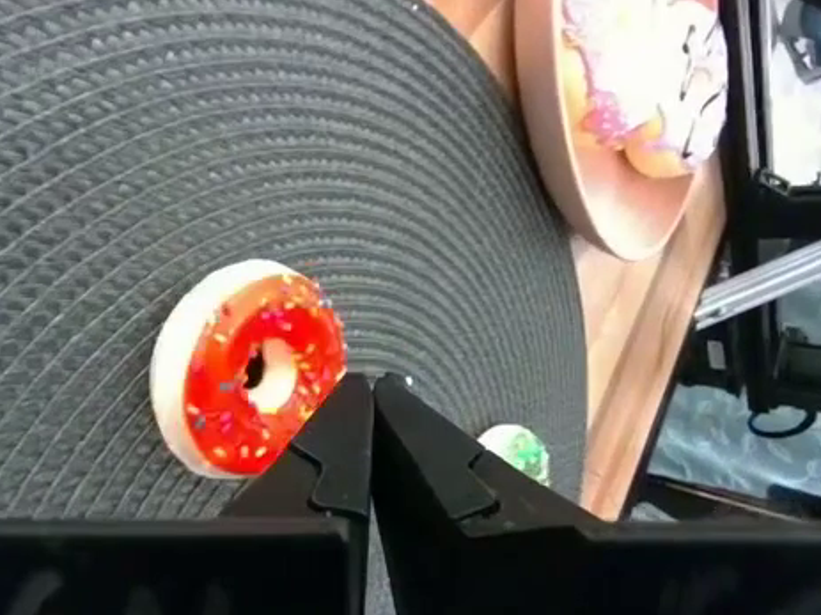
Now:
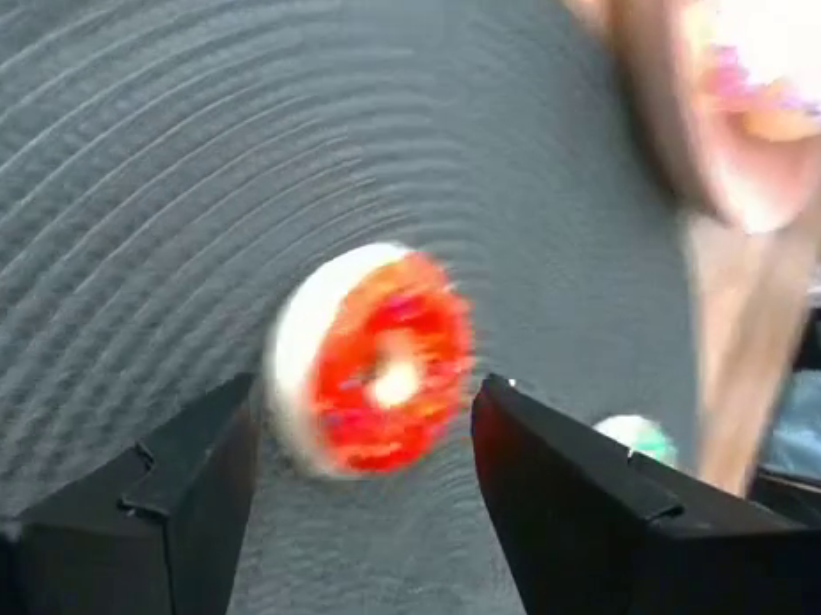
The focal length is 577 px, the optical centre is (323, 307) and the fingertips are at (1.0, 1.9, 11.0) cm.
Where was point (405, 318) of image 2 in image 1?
[282, 329]
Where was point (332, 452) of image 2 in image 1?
[205, 454]
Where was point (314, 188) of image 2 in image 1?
[205, 203]
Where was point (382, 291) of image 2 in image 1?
[259, 304]
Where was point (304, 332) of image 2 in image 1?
[184, 337]
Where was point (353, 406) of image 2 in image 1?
[227, 411]
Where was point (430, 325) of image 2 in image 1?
[305, 336]
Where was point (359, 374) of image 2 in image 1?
[233, 380]
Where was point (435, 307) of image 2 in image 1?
[311, 320]
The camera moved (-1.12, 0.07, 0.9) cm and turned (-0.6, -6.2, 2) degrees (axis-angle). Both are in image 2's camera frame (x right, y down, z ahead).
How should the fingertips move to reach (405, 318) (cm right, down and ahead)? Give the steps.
In image 1: (282, 329)
Lens distortion: small
With the camera's turn undone = (282, 329) rotated by (0.6, 6.2, -2) degrees = (345, 323)
Shift in x = 345 − 405 = -60 px
Pixels from centre = 345 − 323 = 22 px
Depth = (focal length × move right − pixels from centre × move ahead) / shift = (577 × (-1.12) − 22 × 0.9) / (-60) = (-646.24 − 19.8) / (-60) = -666.04 / (-60) = 11.1 cm
Right of the camera = (x − centre x) × depth / focal length = (405 − 323) × 11.1 / 577 = 1.6 cm
Down from the camera = (y − centre y) × depth / focal length = (318 − 307) × 11.1 / 577 = 0.2 cm
Offset = (right, down, depth) − fingertips = (1.6, 0.2, 11.1) − (1.0, 1.9, 11.0) = (0.6, -1.7, 0.1) cm
Is that point where the fingertips would close? maybe
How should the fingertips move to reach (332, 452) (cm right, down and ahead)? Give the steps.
In image 1: (205, 454)
Lens distortion: small
With the camera's turn undone = (205, 454) rotated by (0.6, 6.2, -2) degrees = (274, 448)
Shift in x = 274 − 332 = -58 px
Pixels from centre = 274 − 323 = -49 px
Depth = (focal length × move right − pixels from centre × move ahead) / shift = (577 × (-1.12) − (-49) × 0.9) / (-58) = (-646.24 − (-44.1)) / (-58) = -602.14 / (-58) = 10.4 cm
Right of the camera = (x − centre x) × depth / focal length = (332 − 323) × 10.4 / 577 = 0.2 cm
Down from the camera = (y − centre y) × depth / focal length = (452 − 307) × 10.4 / 577 = 2.6 cm
Offset = (right, down, depth) − fingertips = (0.2, 2.6, 10.4) − (1.0, 1.9, 11.0) = (-0.8, 0.7, -0.6) cm
Is that point where the fingertips would close? yes
